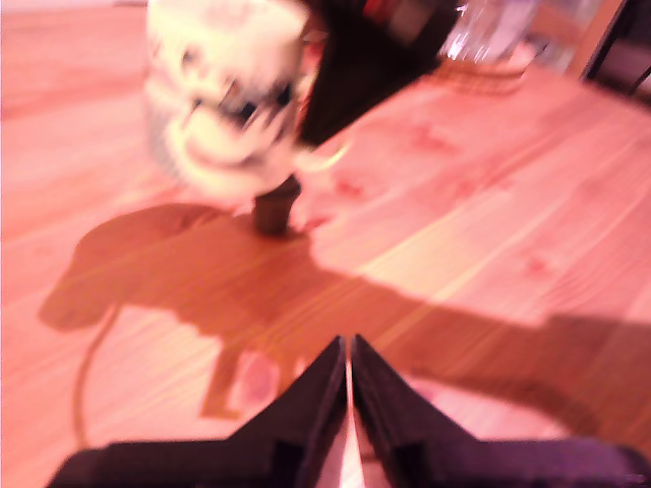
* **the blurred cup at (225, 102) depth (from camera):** 8.0 in
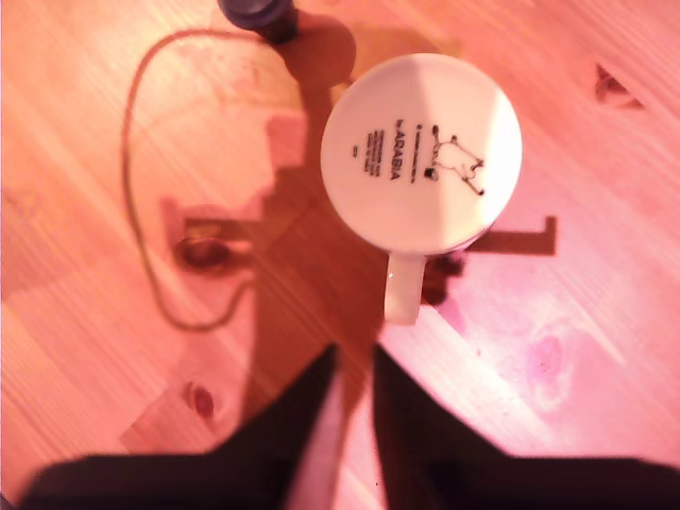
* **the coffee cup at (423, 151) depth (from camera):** 6.7 in
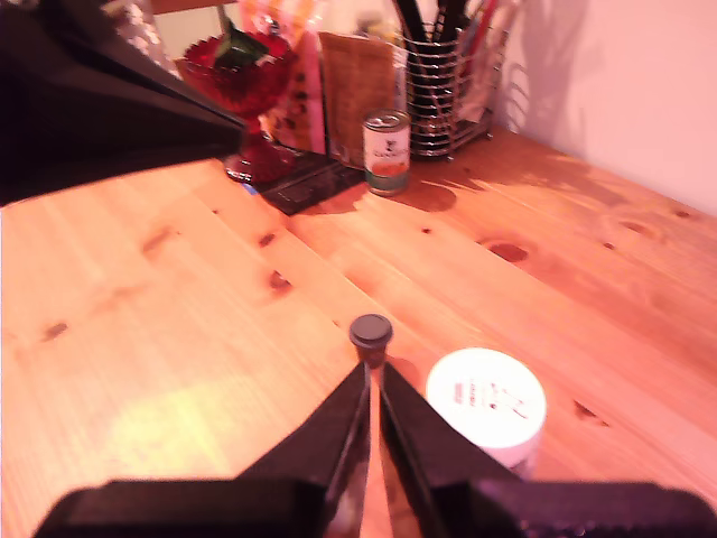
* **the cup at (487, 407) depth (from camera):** 11.6 in
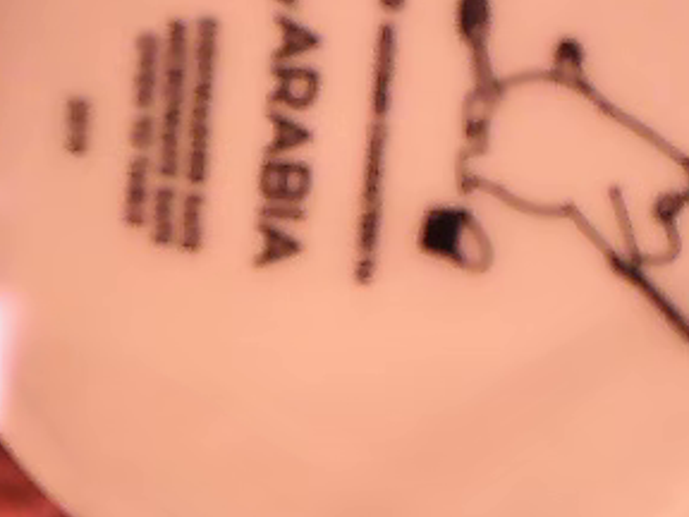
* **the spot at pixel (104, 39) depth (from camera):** 3.1 in
